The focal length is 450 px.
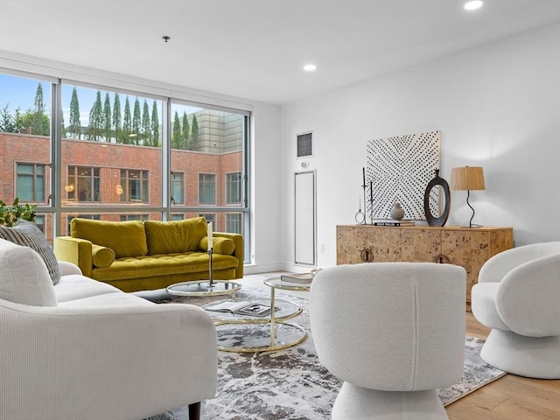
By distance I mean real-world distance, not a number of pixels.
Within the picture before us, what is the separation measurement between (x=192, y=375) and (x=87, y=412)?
0.39 meters

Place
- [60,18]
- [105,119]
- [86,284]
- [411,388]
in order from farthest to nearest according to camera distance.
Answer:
1. [105,119]
2. [60,18]
3. [86,284]
4. [411,388]

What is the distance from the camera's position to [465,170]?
425 centimetres

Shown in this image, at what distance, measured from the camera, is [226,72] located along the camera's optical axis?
17.3 feet

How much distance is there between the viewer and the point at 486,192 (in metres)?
4.44

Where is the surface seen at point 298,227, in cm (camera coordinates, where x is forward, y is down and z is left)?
(660, 27, -28)

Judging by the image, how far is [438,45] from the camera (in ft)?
14.6

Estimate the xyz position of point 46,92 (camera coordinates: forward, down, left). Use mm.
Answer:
(4922, -1301, 2577)

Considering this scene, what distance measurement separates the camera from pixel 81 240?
13.1ft

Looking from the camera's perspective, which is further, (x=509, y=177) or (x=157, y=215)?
(x=157, y=215)

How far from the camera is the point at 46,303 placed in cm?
162

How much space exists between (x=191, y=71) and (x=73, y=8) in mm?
1721

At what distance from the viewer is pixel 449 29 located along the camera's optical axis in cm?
405

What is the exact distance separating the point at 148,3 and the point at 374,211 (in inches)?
132

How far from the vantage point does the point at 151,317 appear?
1.62 m

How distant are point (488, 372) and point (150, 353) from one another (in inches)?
75.6

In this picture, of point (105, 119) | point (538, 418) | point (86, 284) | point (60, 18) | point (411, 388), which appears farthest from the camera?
point (105, 119)

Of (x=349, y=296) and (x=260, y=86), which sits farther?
(x=260, y=86)

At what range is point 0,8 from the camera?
363 cm

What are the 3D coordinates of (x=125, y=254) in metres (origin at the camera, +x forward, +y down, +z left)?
(4.55, 0.45, 1.58)

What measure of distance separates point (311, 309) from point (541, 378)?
5.00ft

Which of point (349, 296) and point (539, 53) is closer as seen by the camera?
point (349, 296)

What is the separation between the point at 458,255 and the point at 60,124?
4409 mm
